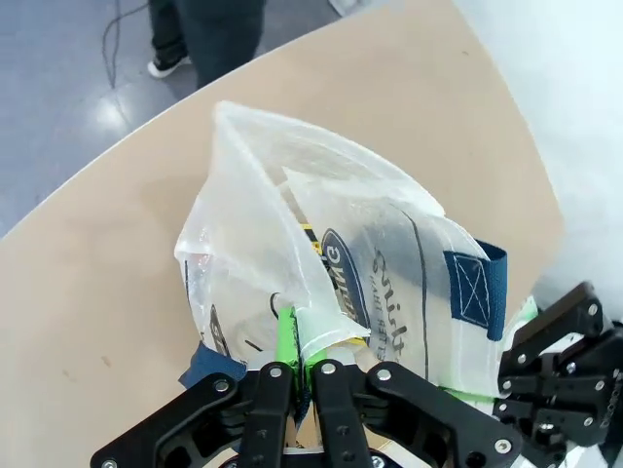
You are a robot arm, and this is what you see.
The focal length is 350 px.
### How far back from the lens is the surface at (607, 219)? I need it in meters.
About 0.923 meters

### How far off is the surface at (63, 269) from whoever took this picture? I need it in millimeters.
About 332 millimeters

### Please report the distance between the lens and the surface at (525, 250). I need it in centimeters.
About 59.4 centimeters

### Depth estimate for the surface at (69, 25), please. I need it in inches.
About 40.2 inches

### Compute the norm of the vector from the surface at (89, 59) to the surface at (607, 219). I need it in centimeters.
About 202.7 centimeters

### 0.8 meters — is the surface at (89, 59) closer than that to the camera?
No

